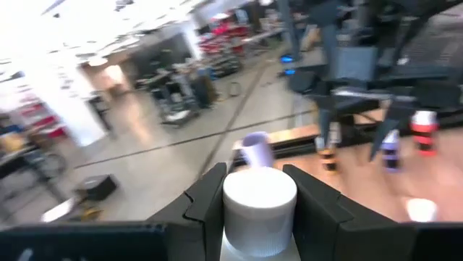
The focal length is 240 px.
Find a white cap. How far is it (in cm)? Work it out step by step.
Pixel: (259, 196)
Edges: (224, 212), (294, 212)
Apparent size = 294 - 224 = 70 px
Real size ≈ 2.5 cm
Distance from the camera = focal length · real size / apparent size = 240 · 2.5 / 70 = 8.6 cm
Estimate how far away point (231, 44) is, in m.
5.51
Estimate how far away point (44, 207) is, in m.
3.08
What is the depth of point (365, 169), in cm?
55.6
